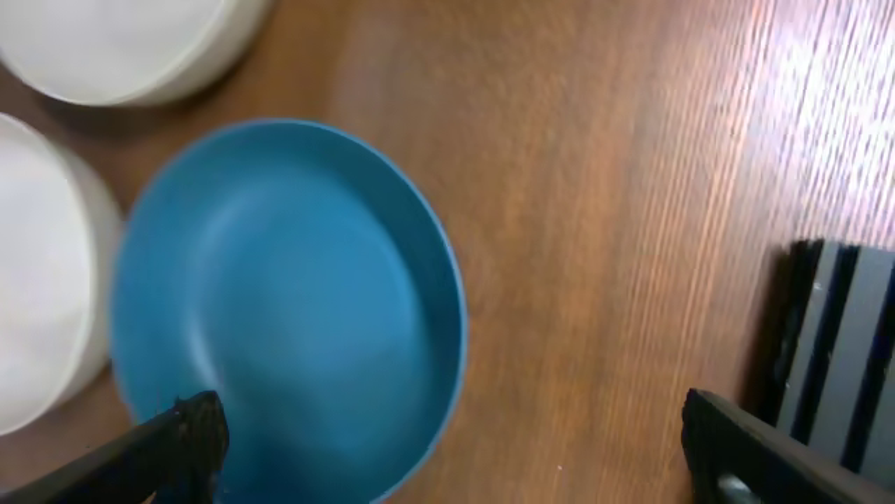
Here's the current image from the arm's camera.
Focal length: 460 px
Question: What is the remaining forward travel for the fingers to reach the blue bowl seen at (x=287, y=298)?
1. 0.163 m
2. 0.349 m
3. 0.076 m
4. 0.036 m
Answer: 1

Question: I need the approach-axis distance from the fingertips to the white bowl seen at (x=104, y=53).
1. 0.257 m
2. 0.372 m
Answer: 1

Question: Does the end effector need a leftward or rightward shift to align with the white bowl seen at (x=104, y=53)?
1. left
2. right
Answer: 1

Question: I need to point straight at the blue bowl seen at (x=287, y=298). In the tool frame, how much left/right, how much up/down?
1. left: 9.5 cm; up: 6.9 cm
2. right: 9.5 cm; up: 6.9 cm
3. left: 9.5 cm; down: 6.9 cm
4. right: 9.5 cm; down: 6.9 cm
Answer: 3

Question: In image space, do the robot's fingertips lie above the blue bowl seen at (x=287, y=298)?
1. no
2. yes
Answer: 1

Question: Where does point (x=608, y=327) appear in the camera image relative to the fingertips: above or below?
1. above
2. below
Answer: 1

